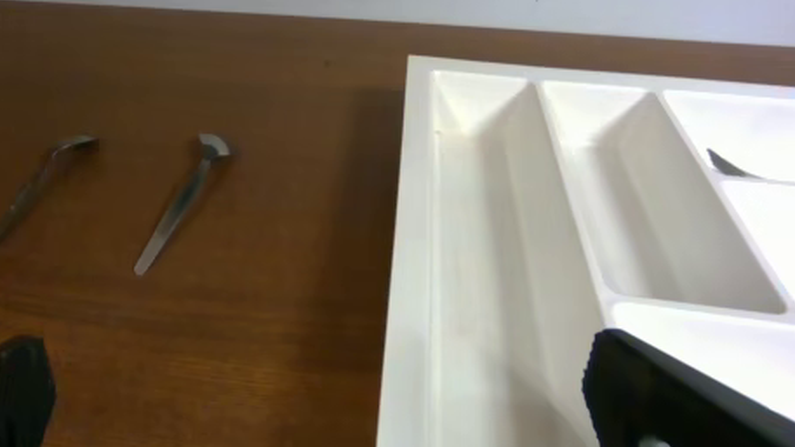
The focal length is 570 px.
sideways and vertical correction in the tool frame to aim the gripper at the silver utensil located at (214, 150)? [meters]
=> Left: 0.080 meters, down: 0.100 meters
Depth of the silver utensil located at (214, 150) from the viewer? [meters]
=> Approximately 0.411 meters
